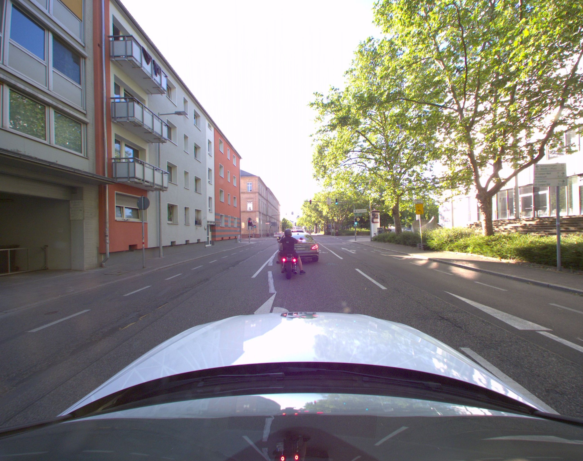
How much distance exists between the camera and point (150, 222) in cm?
1255

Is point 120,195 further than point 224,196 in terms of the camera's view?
No

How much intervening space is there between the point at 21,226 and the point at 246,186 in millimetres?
40725

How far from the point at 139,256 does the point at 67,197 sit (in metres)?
4.16

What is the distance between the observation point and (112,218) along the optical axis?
32.7ft

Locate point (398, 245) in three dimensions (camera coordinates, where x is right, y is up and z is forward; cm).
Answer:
(871, -139, 1843)

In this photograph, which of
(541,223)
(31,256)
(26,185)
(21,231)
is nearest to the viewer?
(26,185)

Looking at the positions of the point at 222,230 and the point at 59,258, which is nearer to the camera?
the point at 59,258

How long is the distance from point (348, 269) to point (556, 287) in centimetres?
549

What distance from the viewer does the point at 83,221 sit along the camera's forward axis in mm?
8894

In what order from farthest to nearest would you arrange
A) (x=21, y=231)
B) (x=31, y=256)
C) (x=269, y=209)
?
1. (x=269, y=209)
2. (x=21, y=231)
3. (x=31, y=256)

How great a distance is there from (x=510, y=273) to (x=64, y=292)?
13676 mm

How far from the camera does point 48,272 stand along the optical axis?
8439 mm

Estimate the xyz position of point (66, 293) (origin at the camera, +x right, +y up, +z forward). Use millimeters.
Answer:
(-6376, -1774, 6083)

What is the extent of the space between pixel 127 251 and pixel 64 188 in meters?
3.81

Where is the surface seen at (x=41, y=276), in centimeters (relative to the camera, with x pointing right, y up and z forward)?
(-879, -163, 756)

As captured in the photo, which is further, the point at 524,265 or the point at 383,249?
the point at 383,249

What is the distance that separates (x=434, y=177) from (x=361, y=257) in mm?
11171

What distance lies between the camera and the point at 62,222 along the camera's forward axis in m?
9.08

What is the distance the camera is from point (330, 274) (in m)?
7.47

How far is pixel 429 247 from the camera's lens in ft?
47.3

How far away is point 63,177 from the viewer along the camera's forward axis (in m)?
7.90

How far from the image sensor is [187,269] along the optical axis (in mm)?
9590
